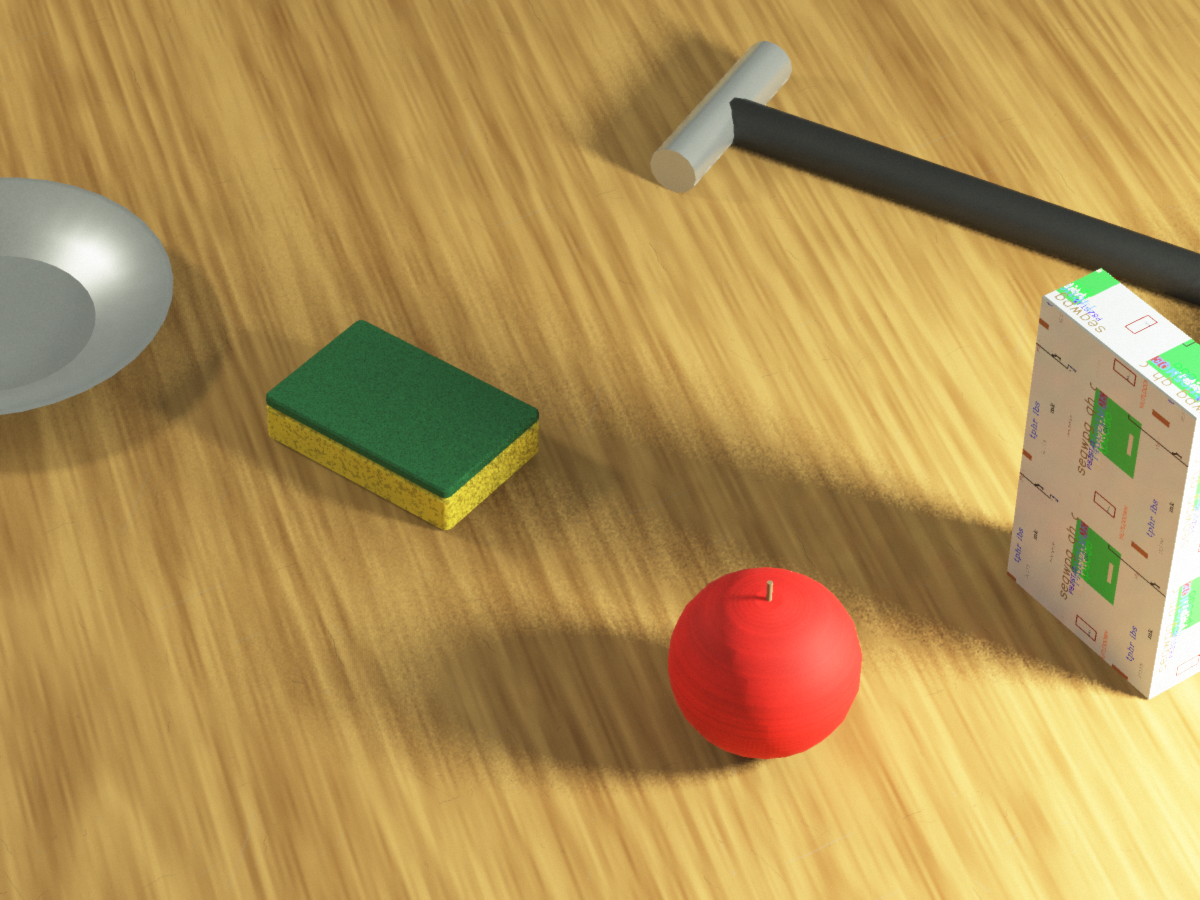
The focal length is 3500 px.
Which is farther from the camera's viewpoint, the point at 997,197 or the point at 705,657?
the point at 997,197

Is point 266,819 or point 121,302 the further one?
point 121,302

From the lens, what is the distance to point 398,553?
1623 millimetres

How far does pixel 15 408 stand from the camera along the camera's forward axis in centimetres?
165.9

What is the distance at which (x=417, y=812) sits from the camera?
4.938 feet

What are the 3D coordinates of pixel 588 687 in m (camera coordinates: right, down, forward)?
(-0.005, 0.106, 1.561)

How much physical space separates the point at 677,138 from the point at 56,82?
343 millimetres

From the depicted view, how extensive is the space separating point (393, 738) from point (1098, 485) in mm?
328

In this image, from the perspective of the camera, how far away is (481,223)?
5.917ft

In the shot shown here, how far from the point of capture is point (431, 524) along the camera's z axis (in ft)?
5.372

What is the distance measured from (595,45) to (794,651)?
1.779ft

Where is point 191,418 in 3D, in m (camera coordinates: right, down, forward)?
(-0.197, -0.015, 1.690)

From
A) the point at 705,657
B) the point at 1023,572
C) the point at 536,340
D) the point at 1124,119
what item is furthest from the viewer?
the point at 1124,119

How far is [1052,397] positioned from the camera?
60.14 inches

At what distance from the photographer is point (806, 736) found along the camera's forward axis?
1496 millimetres

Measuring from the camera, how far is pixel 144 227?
1760 mm

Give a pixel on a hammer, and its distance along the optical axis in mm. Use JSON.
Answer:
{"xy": [905, 179], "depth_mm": 1801}

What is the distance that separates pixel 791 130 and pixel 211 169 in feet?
0.999
